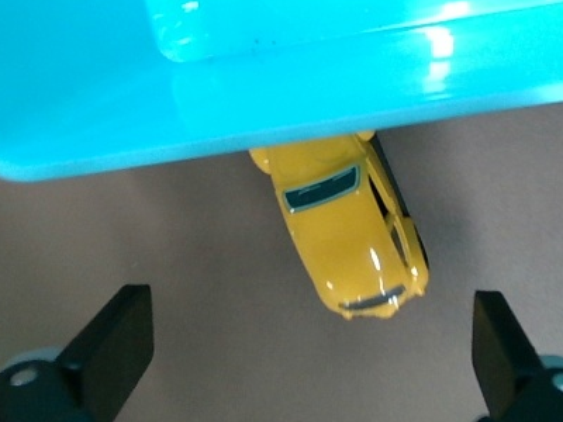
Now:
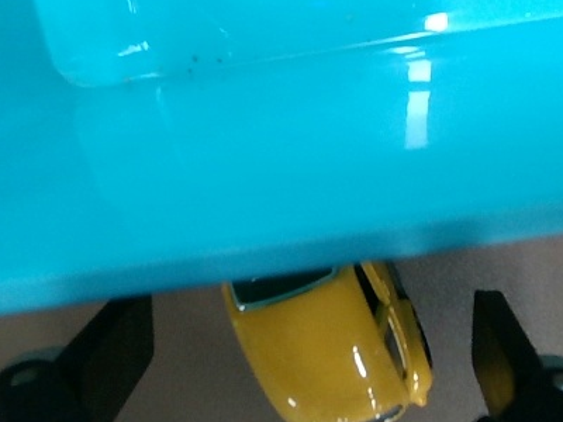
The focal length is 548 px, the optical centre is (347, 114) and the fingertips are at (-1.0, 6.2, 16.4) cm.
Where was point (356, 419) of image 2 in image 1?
[369, 294]
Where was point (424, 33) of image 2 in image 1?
[447, 17]
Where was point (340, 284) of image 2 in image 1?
[361, 194]
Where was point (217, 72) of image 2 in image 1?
[272, 50]
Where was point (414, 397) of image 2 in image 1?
[415, 287]
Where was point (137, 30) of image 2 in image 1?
[214, 20]
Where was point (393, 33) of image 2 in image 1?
[420, 17]
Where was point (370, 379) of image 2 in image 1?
[381, 265]
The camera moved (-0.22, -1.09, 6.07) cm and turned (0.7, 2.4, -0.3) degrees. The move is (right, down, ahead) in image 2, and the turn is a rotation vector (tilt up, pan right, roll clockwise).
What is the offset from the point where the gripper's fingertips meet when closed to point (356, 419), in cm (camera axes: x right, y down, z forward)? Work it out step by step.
Same point in image 1: (369, 294)
Lens distortion: small
Without the rotation = (369, 294) rotated by (-0.7, -2.4, 0.3) degrees = (345, 301)
Shift in y = 301 − 419 = -118 px
Pixels from centre = 301 − 114 = 187 px
Depth = (focal length × move down − pixels from centre × move ahead) ÷ shift = (548 × (-1.09) − 187 × 6.07) ÷ (-118) = (-597.32 − 1135.09) ÷ (-118) = -1732.41 ÷ (-118) = 14.7 cm
Right of the camera = (x − centre x) × depth ÷ focal length = (356 − 347) × 14.7 ÷ 548 = 0.2 cm
Down from the camera = (y − centre y) × depth ÷ focal length = (419 − 114) × 14.7 ÷ 548 = 8.2 cm
Offset = (right, down, depth) − fingertips = (0.2, 8.2, 14.7) − (-1.0, 6.2, 16.4) = (1.2, 2.0, -1.7) cm
Between the fingers? no
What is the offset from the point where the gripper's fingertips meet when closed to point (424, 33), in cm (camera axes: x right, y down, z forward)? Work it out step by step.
Same point in image 1: (447, 17)
Lens distortion: small
Without the rotation = (447, 17) rotated by (-0.7, -2.4, 0.3) degrees = (424, 25)
Shift in y = 25 − 33 = -8 px, too small to triangulate
Depth by eye ≈ 15.0 cm
Right of the camera = (x − centre x) × depth ÷ focal length = (424 − 347) × 15.0 ÷ 548 = 2.1 cm
Down from the camera = (y − centre y) × depth ÷ focal length = (33 − 114) × 15.0 ÷ 548 = -2.2 cm
Offset = (right, down, depth) − fingertips = (2.1, -2.2, 15.0) − (-1.0, 6.2, 16.4) = (3.1, -8.4, -1.4) cm
Between the fingers? no
